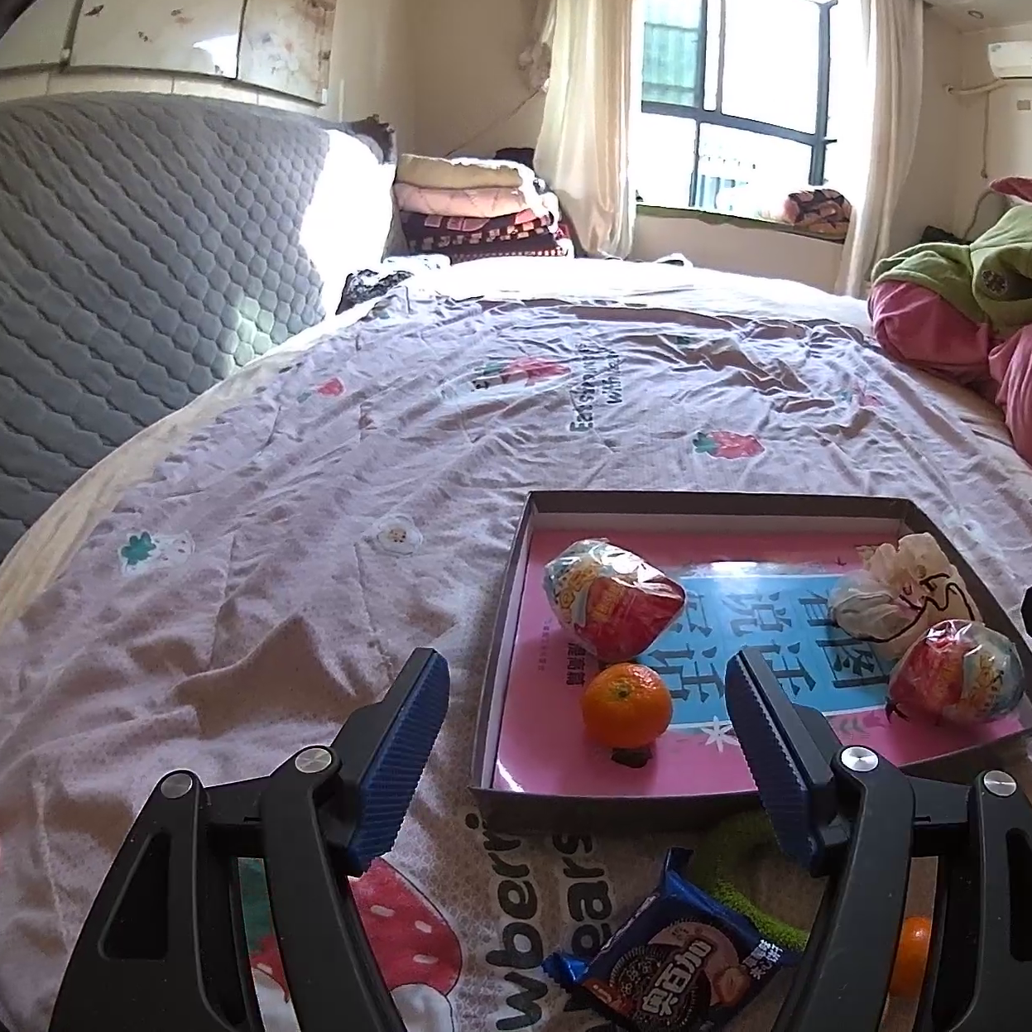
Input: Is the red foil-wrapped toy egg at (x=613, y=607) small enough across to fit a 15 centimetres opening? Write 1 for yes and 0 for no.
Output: 1
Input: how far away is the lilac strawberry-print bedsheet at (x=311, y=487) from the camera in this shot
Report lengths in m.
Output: 0.377 metres
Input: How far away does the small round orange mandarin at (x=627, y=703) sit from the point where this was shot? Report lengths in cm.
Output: 20.8 centimetres
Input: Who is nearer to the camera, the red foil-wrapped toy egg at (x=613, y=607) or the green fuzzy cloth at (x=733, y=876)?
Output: The green fuzzy cloth
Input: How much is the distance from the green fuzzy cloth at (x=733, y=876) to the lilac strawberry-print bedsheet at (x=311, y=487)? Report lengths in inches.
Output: 15.6 inches
